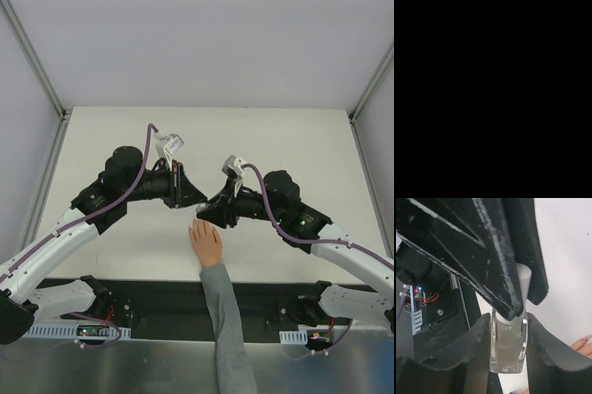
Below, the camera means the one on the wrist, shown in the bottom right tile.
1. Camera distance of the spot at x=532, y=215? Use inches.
3.9 inches
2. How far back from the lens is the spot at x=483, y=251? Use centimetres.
9.9 centimetres
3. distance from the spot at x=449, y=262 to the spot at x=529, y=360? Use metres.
0.064 metres
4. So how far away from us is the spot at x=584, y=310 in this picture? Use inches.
14.7 inches
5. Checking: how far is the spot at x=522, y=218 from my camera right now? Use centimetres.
9.6 centimetres
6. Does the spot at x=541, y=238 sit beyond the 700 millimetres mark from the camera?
no
